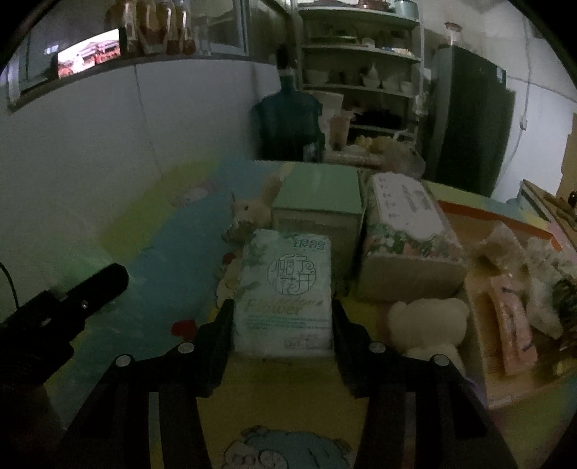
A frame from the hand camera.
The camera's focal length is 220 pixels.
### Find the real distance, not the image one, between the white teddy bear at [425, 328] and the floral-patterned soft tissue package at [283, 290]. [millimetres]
Looks like 92 millimetres.

